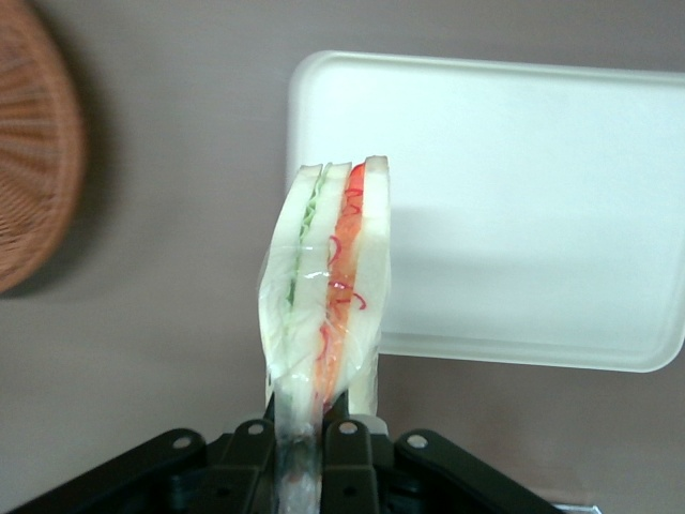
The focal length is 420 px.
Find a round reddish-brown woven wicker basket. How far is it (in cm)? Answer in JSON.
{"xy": [33, 160], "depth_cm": 36.7}
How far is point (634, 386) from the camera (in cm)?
41.3
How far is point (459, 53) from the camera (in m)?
0.35
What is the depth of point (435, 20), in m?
0.34
